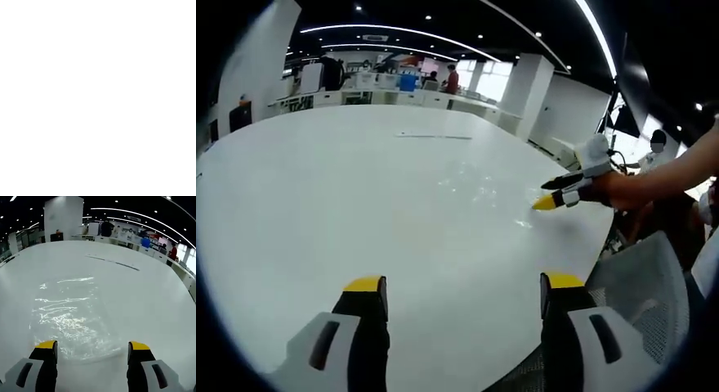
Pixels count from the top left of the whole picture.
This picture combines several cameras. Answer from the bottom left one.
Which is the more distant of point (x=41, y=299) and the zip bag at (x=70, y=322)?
Looks like point (x=41, y=299).
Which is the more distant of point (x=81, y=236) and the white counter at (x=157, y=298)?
Looks like point (x=81, y=236).
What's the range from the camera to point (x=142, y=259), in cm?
Depth: 54.9 centimeters.
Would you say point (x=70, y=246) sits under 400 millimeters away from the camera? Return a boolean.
False
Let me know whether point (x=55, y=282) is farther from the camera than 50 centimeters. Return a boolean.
False
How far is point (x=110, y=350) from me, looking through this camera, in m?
Around 0.120 meters.
